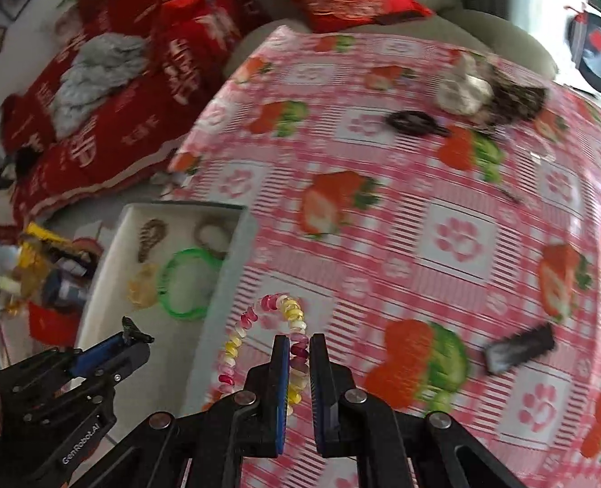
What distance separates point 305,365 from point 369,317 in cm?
11.8

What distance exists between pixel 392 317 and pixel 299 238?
11.6cm

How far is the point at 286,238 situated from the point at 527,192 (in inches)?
10.77

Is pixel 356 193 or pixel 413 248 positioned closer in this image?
pixel 413 248

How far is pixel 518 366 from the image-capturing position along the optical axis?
16.2 cm

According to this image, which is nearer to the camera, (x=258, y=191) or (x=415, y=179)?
(x=415, y=179)

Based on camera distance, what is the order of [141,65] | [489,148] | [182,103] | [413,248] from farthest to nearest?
1. [141,65]
2. [182,103]
3. [489,148]
4. [413,248]

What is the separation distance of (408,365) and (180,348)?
0.219 metres

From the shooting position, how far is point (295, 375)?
119 millimetres

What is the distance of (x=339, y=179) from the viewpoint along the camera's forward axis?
0.953 feet

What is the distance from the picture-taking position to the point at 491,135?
0.264 meters

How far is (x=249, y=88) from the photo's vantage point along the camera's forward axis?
43.2 centimetres

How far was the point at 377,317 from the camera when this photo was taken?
0.221 meters

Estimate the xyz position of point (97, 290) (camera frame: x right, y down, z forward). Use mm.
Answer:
(-275, 55, 298)

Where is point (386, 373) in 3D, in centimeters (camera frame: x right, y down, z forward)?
(7.0, 10.3, 19.9)

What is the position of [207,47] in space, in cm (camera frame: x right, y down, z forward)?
(-29.8, -66.1, 70.9)

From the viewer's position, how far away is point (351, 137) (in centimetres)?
31.3

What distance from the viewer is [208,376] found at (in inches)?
9.12

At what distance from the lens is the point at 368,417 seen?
2.35 inches

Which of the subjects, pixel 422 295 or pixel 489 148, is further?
pixel 489 148

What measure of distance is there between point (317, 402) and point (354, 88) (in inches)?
15.96

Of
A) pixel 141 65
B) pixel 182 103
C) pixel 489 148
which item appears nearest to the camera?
pixel 489 148

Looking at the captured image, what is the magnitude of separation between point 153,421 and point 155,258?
0.963 ft
